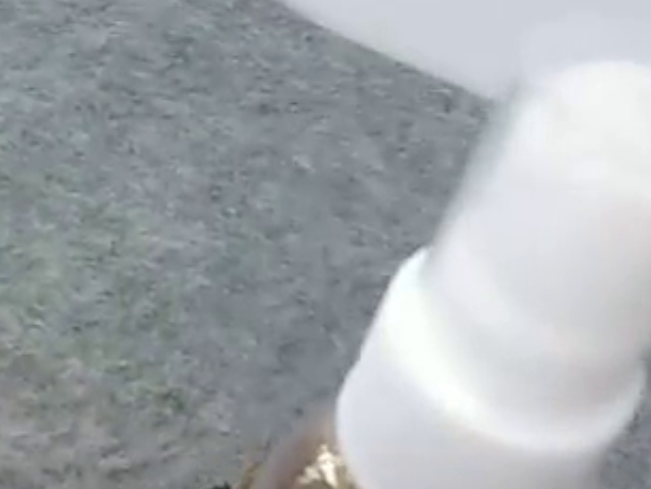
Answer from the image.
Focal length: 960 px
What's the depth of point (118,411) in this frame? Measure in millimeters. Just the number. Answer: 262
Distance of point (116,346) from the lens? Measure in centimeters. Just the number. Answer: 27.9
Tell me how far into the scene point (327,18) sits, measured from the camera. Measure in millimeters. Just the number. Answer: 380
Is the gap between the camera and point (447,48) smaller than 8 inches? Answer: nope
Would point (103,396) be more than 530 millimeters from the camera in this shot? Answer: nope
